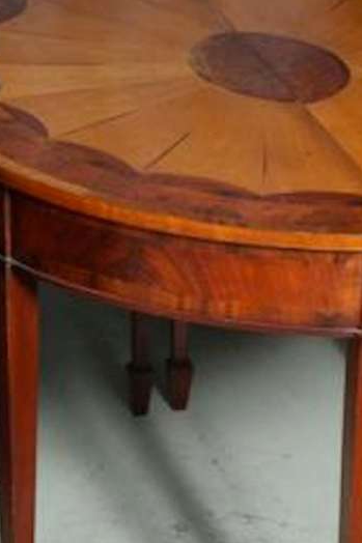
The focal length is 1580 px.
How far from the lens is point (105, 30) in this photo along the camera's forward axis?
6.42 ft

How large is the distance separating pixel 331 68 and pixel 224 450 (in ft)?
2.69

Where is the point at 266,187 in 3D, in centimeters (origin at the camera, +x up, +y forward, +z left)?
(8, 155, -8)

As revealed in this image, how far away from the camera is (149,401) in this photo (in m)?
2.61

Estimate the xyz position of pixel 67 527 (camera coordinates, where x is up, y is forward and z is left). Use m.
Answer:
(-0.37, 2.30, 0.16)

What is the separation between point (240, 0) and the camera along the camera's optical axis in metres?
2.09

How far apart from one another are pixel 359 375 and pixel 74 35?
62 centimetres

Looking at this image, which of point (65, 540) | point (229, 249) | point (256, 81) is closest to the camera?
point (229, 249)

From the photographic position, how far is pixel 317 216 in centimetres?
149

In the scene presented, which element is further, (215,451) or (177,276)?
(215,451)

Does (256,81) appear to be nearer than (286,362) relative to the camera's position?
Yes

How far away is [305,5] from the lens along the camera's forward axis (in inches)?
82.3

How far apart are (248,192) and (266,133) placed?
16 centimetres

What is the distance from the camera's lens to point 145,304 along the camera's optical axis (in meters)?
1.56

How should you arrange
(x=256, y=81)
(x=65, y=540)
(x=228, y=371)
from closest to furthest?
(x=256, y=81) < (x=65, y=540) < (x=228, y=371)

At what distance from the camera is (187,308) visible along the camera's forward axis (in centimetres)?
155

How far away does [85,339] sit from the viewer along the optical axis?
9.30 feet

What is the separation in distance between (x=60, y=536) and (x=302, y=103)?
832 mm

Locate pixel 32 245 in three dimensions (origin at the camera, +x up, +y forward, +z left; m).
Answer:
(0.03, 1.61, 0.15)

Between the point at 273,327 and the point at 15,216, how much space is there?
0.29m

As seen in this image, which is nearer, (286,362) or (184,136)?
(184,136)

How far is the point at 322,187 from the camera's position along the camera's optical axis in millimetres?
1553

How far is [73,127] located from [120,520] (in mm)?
823
